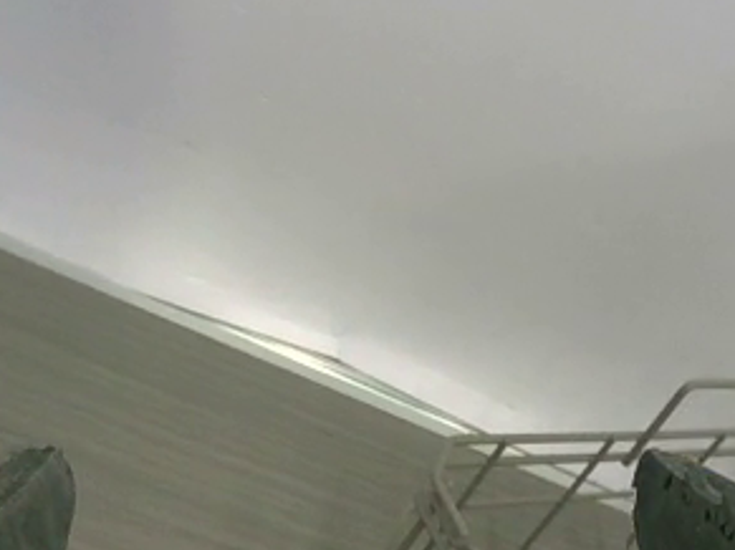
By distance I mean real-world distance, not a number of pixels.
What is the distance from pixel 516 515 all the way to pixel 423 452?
8.6 cm

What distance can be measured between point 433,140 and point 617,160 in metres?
0.13

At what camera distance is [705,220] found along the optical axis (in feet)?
2.33

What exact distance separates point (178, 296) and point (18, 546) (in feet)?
2.21

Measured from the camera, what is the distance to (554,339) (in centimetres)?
78.1

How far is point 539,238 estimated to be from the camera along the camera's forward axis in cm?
73.4

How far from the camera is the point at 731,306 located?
745 mm

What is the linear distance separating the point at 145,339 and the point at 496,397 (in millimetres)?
289

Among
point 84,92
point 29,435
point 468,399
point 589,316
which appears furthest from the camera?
point 468,399

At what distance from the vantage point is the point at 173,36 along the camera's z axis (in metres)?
0.69

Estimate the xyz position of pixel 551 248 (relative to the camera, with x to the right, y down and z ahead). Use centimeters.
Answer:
(13.6, -1.9, 73.8)

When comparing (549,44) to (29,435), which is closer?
(29,435)

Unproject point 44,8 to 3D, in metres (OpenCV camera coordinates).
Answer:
(-0.220, -0.180, 0.690)

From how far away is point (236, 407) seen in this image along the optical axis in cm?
71.8

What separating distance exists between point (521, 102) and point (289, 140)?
0.17 metres

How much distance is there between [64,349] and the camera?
692 millimetres

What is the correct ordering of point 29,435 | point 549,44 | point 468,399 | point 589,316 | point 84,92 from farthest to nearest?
point 468,399
point 589,316
point 84,92
point 549,44
point 29,435

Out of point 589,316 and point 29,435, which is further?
point 589,316

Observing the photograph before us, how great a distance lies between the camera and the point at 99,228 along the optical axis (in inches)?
30.63

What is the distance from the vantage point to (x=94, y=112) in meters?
0.73

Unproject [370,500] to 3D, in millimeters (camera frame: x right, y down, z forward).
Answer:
(2, 162, 699)

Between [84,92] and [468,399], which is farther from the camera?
[468,399]

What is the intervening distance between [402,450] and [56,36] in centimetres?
38.8
